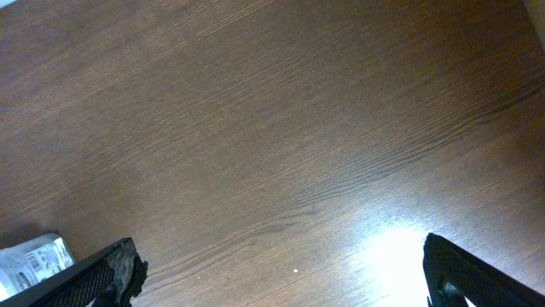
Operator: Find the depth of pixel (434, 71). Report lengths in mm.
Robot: 368 mm
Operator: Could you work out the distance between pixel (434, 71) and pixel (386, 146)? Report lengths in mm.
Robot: 120 mm
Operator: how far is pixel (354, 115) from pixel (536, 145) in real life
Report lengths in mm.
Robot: 255 mm
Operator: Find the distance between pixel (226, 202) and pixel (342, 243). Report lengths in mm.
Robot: 167 mm
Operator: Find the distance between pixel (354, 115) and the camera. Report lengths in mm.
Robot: 369 mm
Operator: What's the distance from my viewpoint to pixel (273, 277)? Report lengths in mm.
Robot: 377 mm
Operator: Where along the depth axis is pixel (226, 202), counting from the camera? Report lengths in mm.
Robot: 370 mm
